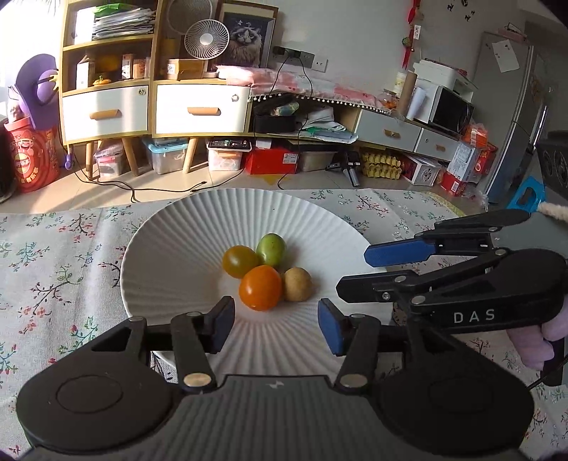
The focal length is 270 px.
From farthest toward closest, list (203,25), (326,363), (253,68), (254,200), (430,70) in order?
(430,70), (253,68), (203,25), (254,200), (326,363)

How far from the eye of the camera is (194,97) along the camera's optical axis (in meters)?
0.837

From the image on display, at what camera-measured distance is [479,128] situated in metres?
1.259

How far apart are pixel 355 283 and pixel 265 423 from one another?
0.124m

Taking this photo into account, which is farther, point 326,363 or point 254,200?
point 254,200

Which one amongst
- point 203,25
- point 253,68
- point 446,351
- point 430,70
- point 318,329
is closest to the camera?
point 446,351

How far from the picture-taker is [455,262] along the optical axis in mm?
304

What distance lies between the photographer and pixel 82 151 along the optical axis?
82.1 centimetres

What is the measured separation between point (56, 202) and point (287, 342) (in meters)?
1.059

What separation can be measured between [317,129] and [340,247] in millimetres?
974

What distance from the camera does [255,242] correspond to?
0.821ft

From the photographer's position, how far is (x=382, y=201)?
389mm

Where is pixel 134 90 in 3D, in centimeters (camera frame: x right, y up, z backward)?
(-50.4, 54.5, -73.1)

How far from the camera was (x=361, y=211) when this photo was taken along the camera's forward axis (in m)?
0.364

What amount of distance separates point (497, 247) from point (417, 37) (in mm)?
1733

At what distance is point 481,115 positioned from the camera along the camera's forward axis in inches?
53.91

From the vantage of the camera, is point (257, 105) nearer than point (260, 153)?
Yes

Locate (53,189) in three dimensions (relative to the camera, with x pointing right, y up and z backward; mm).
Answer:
(-937, 223, -802)

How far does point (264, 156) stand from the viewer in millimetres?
1100

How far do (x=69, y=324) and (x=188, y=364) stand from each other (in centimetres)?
16.6

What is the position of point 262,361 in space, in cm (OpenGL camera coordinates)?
(-0.8, -7.1, -14.7)

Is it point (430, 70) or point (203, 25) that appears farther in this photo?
point (430, 70)

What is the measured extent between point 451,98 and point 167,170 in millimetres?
1574
